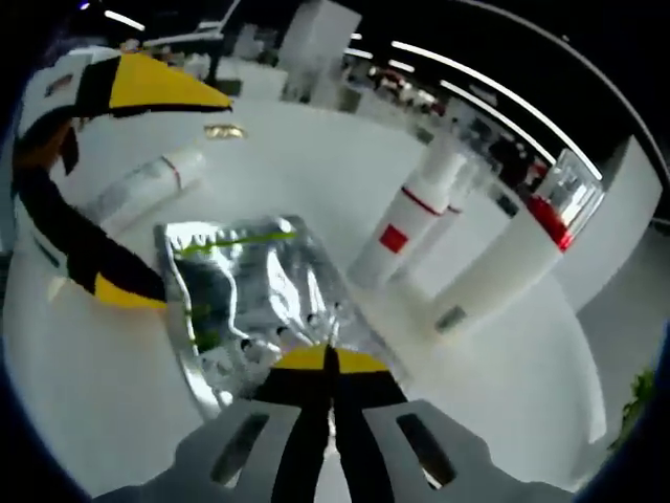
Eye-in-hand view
- the spot at pixel [454, 303] rearward offset from the spot at pixel [160, 287] (millimetres): 25
- closer: the spot at pixel [257, 198] or the spot at pixel [200, 290]: spot at pixel [200, 290]
- depth of the spot at pixel [421, 329] (millimetres): 165
- est. distance the spot at pixel [399, 313] to the spot at pixel [257, 198] (millimetres): 165
- the spot at pixel [176, 277] z distance from camera (millimetres): 121
- the spot at pixel [399, 313] distance to camera (millimetres): 169
- the spot at pixel [454, 303] / the spot at pixel [421, 329] distance (millimetres): 43
